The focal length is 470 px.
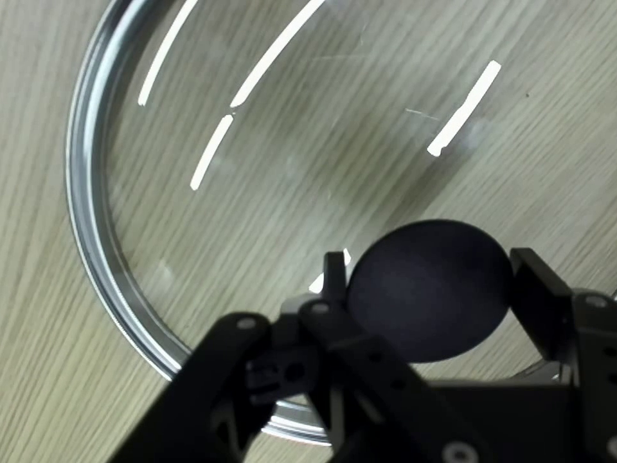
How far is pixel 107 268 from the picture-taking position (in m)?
0.224

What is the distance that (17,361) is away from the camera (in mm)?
262

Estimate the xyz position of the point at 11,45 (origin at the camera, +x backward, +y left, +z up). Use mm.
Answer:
(-188, 112, 71)

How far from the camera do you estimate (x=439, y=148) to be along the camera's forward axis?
207 millimetres

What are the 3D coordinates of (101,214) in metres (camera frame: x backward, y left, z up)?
(-0.216, 0.091, 0.008)

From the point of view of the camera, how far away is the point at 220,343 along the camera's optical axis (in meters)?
0.111

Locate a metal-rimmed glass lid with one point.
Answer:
(364, 173)

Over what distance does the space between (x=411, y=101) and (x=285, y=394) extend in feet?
0.437

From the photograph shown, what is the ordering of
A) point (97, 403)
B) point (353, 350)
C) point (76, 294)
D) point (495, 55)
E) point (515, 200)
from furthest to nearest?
point (97, 403)
point (76, 294)
point (515, 200)
point (495, 55)
point (353, 350)

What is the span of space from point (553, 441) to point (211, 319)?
194mm

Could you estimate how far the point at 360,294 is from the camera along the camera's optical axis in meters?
0.152

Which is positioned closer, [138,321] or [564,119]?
[564,119]

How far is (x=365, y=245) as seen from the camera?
0.755 feet

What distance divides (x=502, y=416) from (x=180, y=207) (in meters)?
0.169

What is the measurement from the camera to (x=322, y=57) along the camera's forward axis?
19.0 centimetres

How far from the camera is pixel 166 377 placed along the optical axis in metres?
0.243

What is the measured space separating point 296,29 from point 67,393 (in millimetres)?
230

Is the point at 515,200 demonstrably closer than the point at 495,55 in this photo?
No
